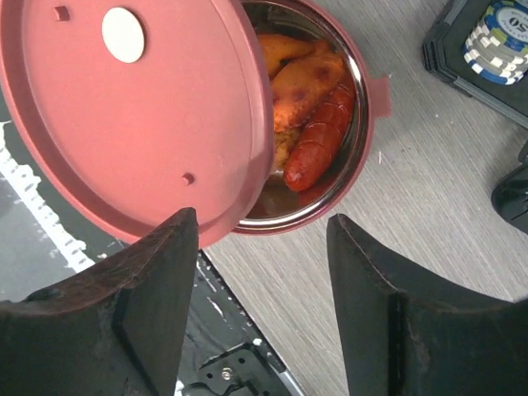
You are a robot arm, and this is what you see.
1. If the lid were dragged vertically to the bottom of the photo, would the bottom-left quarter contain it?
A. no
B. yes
B.
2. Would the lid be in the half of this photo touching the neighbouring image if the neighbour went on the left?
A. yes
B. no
A.
